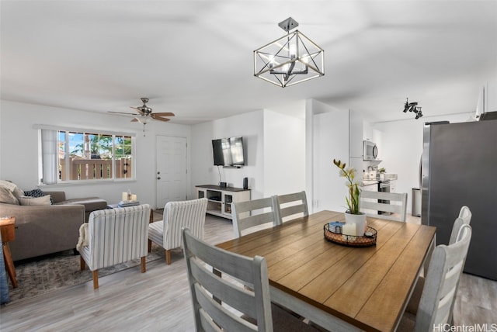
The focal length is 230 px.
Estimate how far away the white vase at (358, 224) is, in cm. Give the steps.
Endpoints: (359, 212), (359, 236)
Real size ≈ 15.2 cm
Apparent size = 236 − 212 = 24 px
Depth = focal length × real size ÷ apparent size = 230 × 15.2 ÷ 24 = 145.7 cm
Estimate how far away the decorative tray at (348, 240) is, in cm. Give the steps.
Endpoints: (323, 231), (376, 239)
Real size ≈ 33.7 cm
Apparent size = √((376 − 323)² + (239 − 231)²) = 54 px
Depth = focal length × real size ÷ apparent size = 230 × 33.7 ÷ 54 = 143.5 cm
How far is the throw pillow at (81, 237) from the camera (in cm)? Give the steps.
Endpoints: (85, 222), (80, 251)
Real size ≈ 31.6 cm
Apparent size = √((85 − 80)² + (251 − 222)²) = 29 px
Depth = focal length × real size ÷ apparent size = 230 × 31.6 ÷ 29 = 250.6 cm
